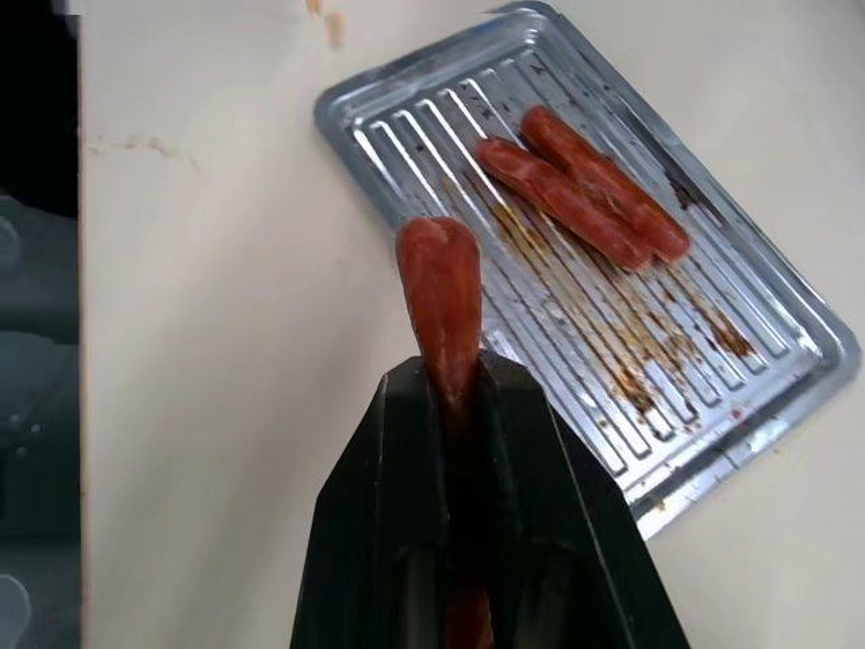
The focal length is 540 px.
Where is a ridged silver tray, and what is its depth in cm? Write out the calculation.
Position in the image: (683, 365)
Edge pixels: (429, 48), (761, 451)
Size in the image = √((761 - 429)² + (451 - 48)²) = 522 px
Physical size ≈ 23.0 cm
Distance from the camera = focal length · physical size / size in the image = 540 · 23.0 / 522 = 23.8 cm
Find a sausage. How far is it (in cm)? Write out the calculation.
Position in the image: (545, 131)
Edge pixels: (526, 115), (686, 252)
Size in the image = √((686 - 526)² + (252 - 115)²) = 211 px
Physical size ≈ 9.2 cm
Distance from the camera = focal length · physical size / size in the image = 540 · 9.2 / 211 = 23.5 cm
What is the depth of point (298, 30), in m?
0.26
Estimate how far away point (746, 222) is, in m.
0.24
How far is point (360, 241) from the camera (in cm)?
23.7
